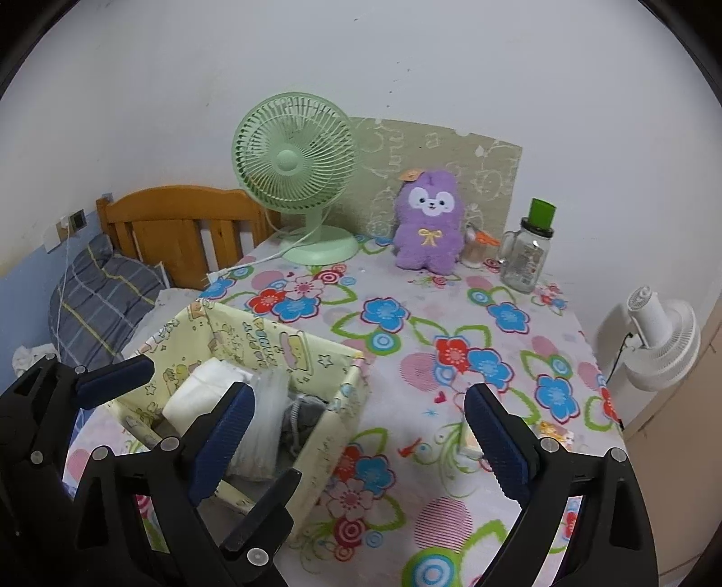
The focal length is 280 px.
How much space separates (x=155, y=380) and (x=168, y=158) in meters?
0.79

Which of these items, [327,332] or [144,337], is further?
[144,337]

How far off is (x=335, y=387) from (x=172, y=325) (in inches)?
7.01

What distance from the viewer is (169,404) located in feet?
0.73

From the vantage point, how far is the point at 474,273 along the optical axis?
546mm

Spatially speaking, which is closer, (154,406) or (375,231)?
(154,406)

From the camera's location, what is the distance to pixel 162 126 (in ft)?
1.85

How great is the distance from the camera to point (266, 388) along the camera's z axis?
230 mm

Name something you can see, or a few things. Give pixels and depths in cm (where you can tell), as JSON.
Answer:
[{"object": "white fan", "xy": [659, 342]}, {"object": "purple plush toy", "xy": [428, 216], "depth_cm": 49.8}, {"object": "white folded pack", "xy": [202, 392], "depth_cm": 23.1}, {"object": "green lid", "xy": [541, 214], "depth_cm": 41.3}, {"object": "clear plastic pack", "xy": [261, 420]}, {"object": "green desk fan", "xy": [297, 158], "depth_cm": 37.5}]

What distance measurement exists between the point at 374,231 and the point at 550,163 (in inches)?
18.43

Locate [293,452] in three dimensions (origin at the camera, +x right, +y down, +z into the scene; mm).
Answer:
(-53, 117, 203)

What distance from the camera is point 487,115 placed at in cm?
43.5

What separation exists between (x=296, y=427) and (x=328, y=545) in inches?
4.46

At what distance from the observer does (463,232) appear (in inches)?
23.05

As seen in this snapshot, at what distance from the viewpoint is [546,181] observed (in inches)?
18.82

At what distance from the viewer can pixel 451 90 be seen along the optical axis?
0.42 m

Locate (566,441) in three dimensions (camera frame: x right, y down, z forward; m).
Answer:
(0.230, 0.146, 0.217)

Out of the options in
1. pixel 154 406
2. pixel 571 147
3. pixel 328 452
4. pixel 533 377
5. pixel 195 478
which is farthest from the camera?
pixel 571 147
